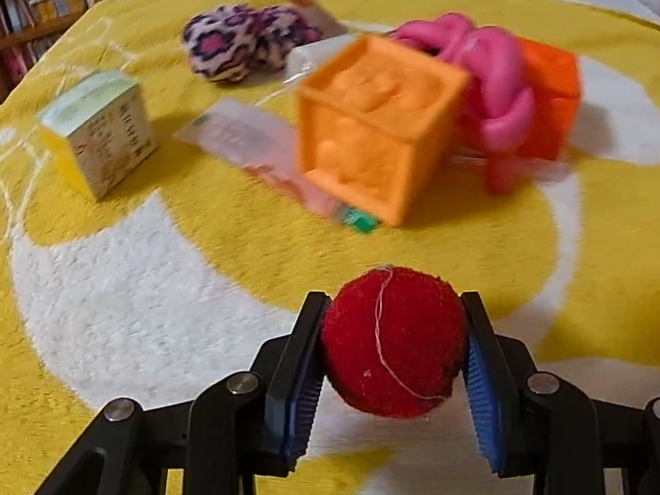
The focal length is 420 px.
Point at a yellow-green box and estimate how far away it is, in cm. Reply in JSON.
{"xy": [104, 131], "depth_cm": 16.8}
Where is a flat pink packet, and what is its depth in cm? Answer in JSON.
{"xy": [251, 144], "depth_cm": 20.3}
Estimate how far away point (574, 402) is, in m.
0.070
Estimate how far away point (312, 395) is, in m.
0.087
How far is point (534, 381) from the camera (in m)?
0.078
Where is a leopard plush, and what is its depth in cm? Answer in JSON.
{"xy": [241, 42], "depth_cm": 23.6}
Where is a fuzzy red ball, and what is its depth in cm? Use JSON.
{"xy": [392, 343], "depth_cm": 9.0}
